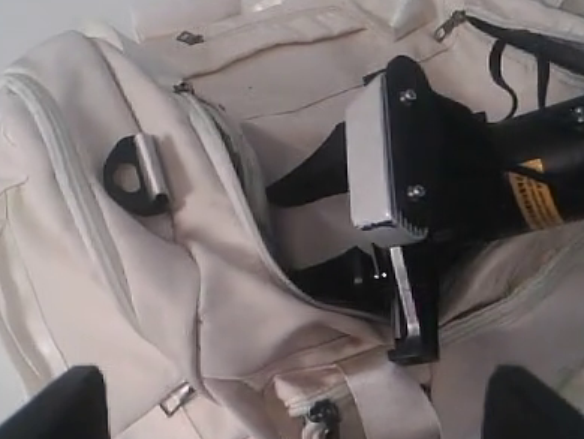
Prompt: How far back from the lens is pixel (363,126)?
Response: In this image, the depth of pixel (363,126) is roughly 31.8 cm.

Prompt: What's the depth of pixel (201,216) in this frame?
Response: Pixel (201,216) is at a depth of 34.9 cm.

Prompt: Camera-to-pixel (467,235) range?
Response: Relative to the camera, pixel (467,235) sits at a depth of 33.5 cm.

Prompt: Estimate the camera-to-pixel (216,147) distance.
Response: The range from the camera to pixel (216,147) is 35.2 cm.

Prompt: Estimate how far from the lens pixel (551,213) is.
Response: Looking through the camera, pixel (551,213) is about 32.9 cm away.

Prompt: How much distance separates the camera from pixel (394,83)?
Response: The distance between the lens and pixel (394,83) is 31.6 cm.

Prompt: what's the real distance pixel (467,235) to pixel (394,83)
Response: From pixel (467,235) to pixel (394,83) it is 7.7 cm.

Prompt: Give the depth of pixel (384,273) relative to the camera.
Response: From where the picture was taken, pixel (384,273) is about 33.1 cm away.

